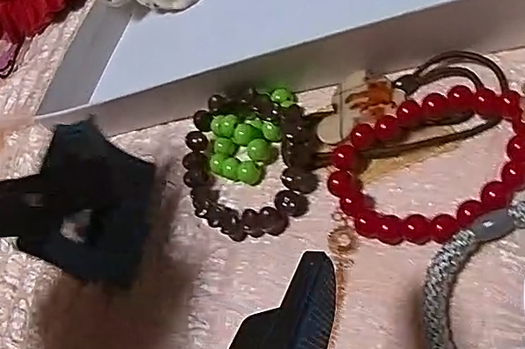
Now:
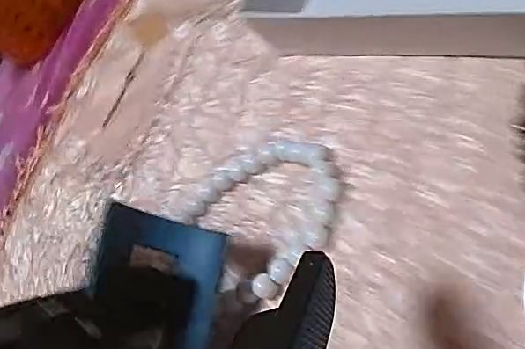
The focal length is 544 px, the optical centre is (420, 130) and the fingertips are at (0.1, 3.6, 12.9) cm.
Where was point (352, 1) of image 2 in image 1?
[107, 93]
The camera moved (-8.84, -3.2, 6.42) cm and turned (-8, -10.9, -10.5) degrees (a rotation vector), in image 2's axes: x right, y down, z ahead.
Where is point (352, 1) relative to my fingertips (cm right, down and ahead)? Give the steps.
Match in image 1: (107, 93)
Lens distortion: too large to triangulate
Depth by eye ~ 26.2 cm
Right of the camera ~ -3.4 cm
Down from the camera ~ -6.4 cm
From the fingertips = (right, down, depth) - fingertips = (-3.4, -6.4, 26.2) - (0.1, 3.6, 12.9) = (-3.5, -10.0, 13.3) cm
Would the fingertips close on that exact spot? no
